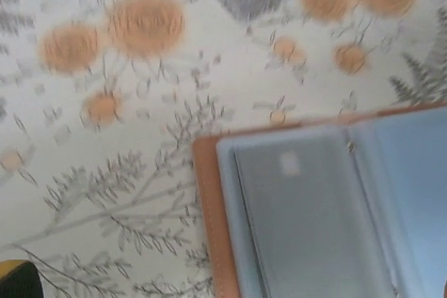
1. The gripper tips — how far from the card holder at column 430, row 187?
15.8cm
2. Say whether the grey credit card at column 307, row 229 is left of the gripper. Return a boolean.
False
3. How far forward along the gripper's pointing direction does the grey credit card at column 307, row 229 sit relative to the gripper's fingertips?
8.8cm
